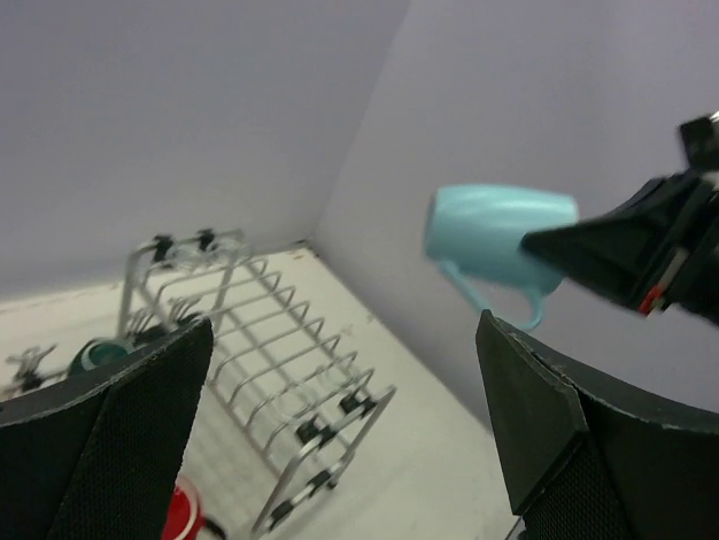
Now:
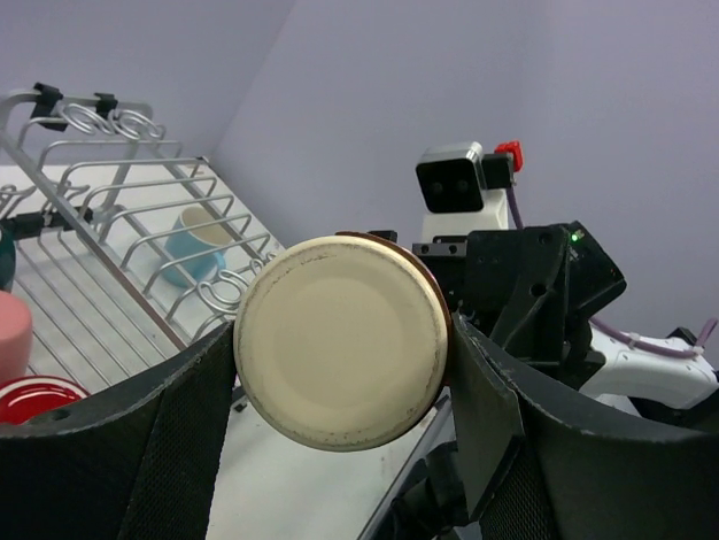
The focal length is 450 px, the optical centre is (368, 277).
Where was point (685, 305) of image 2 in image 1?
out of view
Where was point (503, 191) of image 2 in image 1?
moved
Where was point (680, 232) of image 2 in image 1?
out of view
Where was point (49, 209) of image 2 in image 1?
[173, 319]
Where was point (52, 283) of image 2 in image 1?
hidden
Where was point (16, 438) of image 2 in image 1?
on the gripper
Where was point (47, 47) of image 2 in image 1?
[173, 184]
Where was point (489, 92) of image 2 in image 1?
[561, 157]
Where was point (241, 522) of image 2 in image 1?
out of view
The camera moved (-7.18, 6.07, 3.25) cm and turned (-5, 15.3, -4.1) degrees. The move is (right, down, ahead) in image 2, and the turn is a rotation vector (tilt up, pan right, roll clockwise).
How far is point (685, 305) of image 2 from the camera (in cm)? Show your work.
In image 1: out of view, so can't triangulate
Depth ~ 68.8 cm
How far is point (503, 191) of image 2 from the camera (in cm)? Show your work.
In image 1: it moved, so can't triangulate
Depth ~ 29.7 cm
